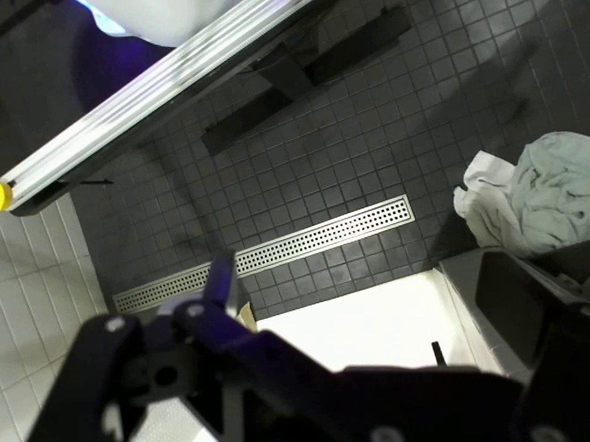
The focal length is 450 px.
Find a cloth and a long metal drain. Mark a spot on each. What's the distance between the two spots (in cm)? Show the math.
Cloth: at (544, 204), depth ≈ 103.6 cm
Long metal drain: at (386, 215), depth ≈ 120.8 cm
Offset in the image plane ≈ 32.2 cm
Depth offset = 120.8 - 103.6 = 17.2 cm
Straight-line distance = √(offset in the image plane² + depth offset²) = √(32.2² + 17.2²) = 36.5 cm
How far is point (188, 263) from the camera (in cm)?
137.3
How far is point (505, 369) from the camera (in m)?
0.535
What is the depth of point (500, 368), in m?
0.544
